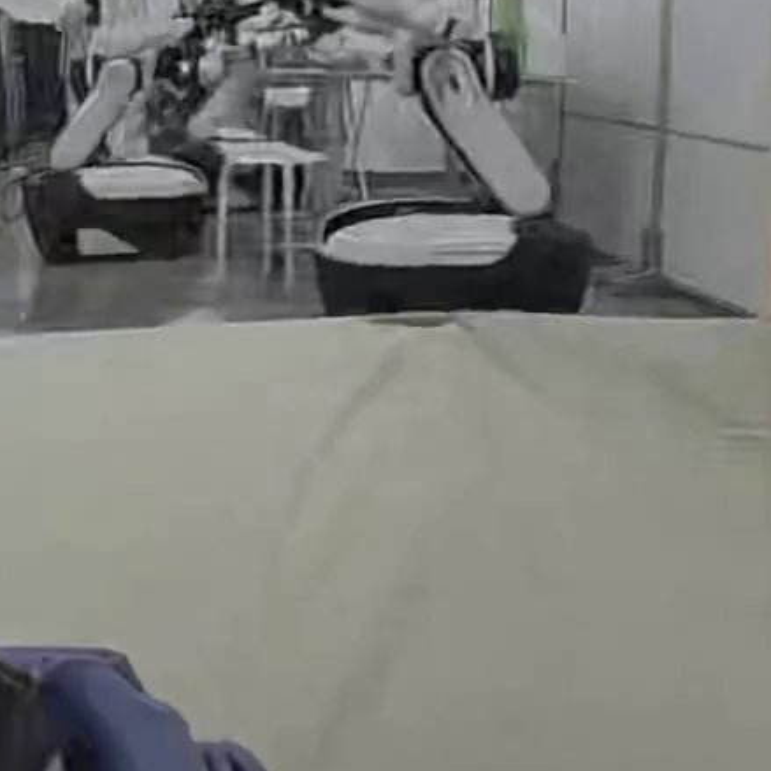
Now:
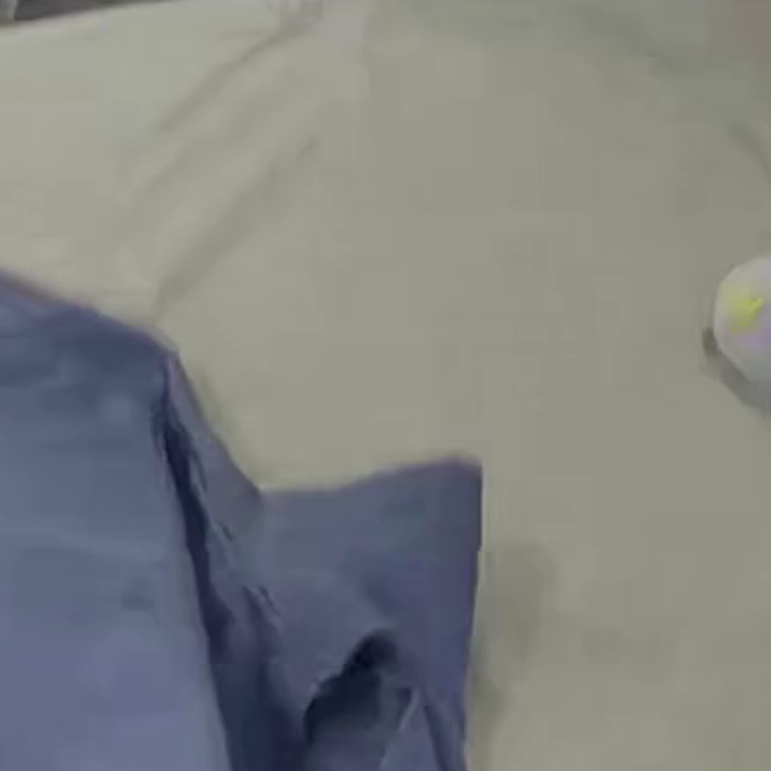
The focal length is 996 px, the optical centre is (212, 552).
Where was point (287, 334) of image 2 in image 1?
[482, 734]
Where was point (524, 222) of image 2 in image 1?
[662, 616]
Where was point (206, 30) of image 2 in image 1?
[295, 370]
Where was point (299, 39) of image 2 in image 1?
[394, 394]
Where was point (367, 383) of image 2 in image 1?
out of view
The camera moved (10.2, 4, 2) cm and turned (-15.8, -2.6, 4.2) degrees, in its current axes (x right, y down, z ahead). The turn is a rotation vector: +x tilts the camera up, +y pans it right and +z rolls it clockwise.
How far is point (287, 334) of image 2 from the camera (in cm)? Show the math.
In image 1: (482, 734)
Lens distortion: too large to triangulate
Estimated depth ≈ 37.4 cm
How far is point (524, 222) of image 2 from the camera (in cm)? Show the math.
In image 1: (662, 616)
Lens distortion: too large to triangulate
Estimated depth ≈ 42.8 cm
